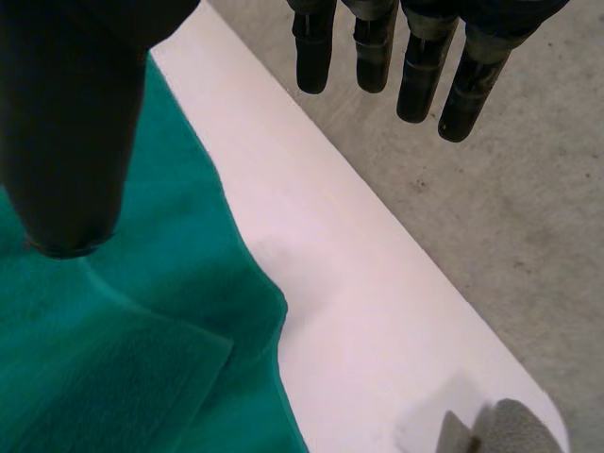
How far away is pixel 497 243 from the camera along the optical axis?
2.011 feet

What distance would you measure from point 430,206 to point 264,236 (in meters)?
0.374

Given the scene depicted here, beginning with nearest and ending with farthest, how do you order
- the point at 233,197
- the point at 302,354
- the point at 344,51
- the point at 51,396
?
the point at 51,396 → the point at 302,354 → the point at 233,197 → the point at 344,51

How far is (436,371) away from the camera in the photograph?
1.455ft

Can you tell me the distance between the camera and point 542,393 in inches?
24.06

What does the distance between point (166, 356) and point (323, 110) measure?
0.605 meters

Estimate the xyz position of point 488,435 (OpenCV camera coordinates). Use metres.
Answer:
(0.189, 0.212, 0.367)

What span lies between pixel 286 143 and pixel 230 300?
14.51 inches

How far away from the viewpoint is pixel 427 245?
676mm

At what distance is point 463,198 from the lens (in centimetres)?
62.8

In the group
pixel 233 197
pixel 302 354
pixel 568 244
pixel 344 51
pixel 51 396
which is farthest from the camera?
pixel 344 51

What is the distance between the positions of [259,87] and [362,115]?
0.648 feet

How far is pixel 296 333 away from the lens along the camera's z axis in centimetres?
34.1

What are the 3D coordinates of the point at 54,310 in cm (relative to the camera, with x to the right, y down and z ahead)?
(-14.6, 5.2, 22.1)

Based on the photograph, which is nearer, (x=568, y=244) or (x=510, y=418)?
(x=510, y=418)

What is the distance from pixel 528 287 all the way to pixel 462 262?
0.348ft

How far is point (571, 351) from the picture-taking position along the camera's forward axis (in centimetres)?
58.8

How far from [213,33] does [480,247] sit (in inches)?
24.80

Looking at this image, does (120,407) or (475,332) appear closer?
(120,407)

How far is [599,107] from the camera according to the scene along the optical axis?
0.511 meters

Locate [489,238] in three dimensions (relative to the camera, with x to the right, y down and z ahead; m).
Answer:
(0.319, 0.025, 0.619)

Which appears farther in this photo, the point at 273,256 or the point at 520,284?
the point at 520,284

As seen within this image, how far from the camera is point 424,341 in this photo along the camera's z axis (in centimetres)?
47.2
